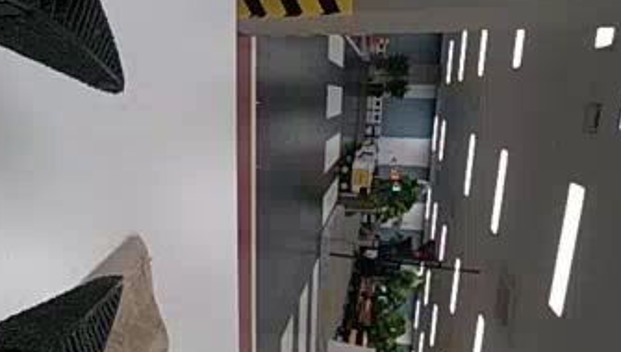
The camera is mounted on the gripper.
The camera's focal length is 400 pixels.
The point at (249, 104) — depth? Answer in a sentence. In this image, the depth of the point at (249, 104) is roughly 9.7 ft.
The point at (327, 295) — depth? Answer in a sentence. In this image, the depth of the point at (327, 295) is roughly 24.2 ft.
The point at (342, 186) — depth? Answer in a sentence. In this image, the depth of the point at (342, 186) is roughly 29.4 ft.
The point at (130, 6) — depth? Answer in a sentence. In this image, the depth of the point at (130, 6) is roughly 1.1 ft.
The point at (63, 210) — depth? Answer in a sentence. In this image, the depth of the point at (63, 210) is roughly 0.9 ft.
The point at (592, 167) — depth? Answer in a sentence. In this image, the depth of the point at (592, 167) is roughly 11.8 ft.
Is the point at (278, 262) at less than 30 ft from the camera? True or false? true
